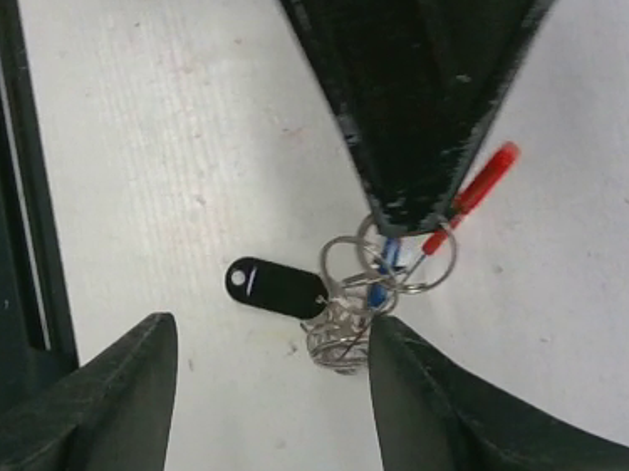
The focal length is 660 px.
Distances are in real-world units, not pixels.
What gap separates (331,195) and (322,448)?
4.71 inches

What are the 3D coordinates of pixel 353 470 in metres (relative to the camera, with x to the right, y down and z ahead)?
(0.018, 0.110, 0.310)

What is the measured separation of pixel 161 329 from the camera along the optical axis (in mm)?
136

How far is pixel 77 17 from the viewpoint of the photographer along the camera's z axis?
32.4 cm

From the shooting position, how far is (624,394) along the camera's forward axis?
0.300 m

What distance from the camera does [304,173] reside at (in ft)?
1.028

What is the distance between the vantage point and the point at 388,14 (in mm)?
130

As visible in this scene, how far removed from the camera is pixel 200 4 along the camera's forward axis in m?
0.319

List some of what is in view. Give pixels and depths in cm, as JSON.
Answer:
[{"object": "coil", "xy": [341, 332], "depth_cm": 30.8}]

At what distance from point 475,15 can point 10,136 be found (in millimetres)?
273

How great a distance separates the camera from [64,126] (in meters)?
0.324

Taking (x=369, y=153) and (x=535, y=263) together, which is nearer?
(x=369, y=153)

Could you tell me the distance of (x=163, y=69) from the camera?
32.0cm

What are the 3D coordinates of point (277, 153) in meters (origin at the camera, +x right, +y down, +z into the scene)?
(-0.018, -0.039, 0.314)

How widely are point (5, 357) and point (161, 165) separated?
0.127m

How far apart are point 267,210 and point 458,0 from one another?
0.197m

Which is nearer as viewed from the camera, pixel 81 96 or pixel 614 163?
pixel 614 163
